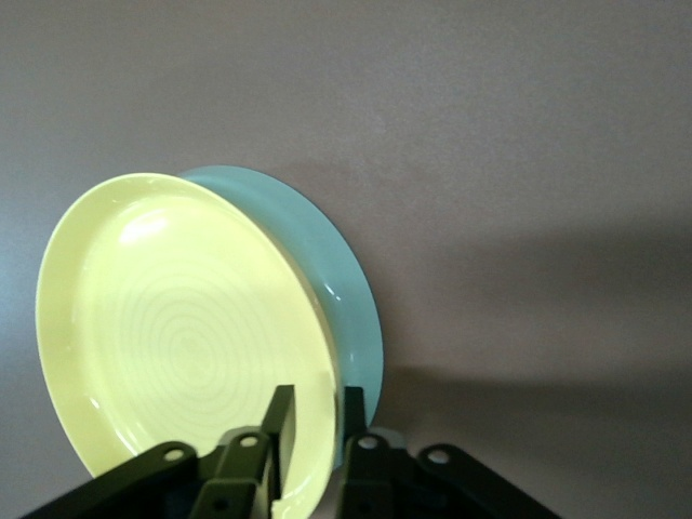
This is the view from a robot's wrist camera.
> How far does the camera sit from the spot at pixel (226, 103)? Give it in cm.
21 cm
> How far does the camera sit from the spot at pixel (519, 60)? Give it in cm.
15 cm
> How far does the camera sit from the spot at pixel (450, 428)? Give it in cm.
18 cm
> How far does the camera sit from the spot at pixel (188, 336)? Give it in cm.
22 cm
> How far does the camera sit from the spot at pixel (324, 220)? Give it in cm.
19 cm
